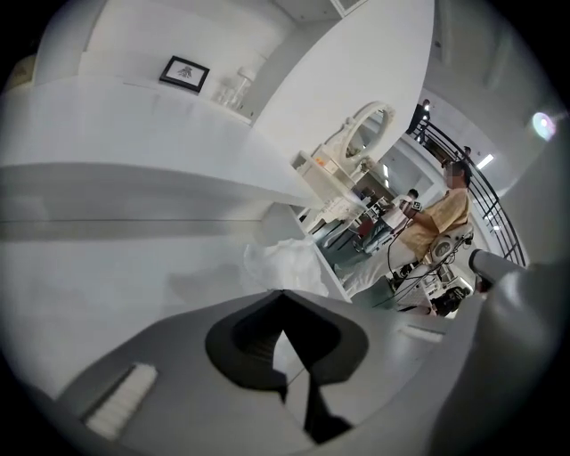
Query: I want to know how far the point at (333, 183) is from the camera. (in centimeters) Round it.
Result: 75 cm
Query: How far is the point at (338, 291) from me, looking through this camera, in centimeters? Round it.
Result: 19 cm
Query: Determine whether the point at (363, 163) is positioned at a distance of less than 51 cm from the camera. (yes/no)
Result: no
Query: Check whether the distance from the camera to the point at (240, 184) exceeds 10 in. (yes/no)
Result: no
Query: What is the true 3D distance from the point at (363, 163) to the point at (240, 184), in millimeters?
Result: 1543 mm
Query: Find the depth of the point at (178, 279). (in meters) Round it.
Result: 0.14 m
